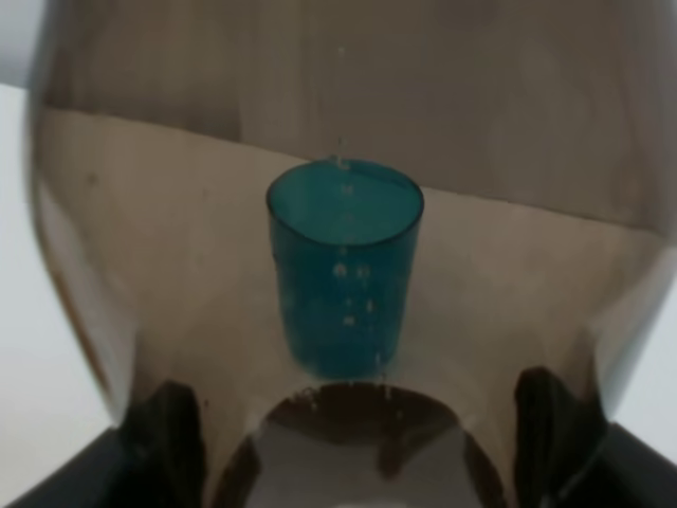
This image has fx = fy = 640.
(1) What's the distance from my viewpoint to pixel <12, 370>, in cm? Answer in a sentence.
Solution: The camera is separated from pixel <12, 370> by 30.9 cm.
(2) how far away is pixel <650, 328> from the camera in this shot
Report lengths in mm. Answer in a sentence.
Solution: Pixel <650, 328> appears at a camera distance of 374 mm.
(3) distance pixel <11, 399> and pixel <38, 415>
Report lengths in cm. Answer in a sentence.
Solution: Measured in 3D, the distance from pixel <11, 399> to pixel <38, 415> is 1.7 cm.
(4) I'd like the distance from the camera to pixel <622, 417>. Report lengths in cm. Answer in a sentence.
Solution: In this image, the depth of pixel <622, 417> is roughly 32.5 cm.
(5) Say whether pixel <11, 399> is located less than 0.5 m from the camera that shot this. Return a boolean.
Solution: true
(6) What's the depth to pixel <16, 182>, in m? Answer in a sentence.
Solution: The z-distance from the camera to pixel <16, 182> is 0.418 m.
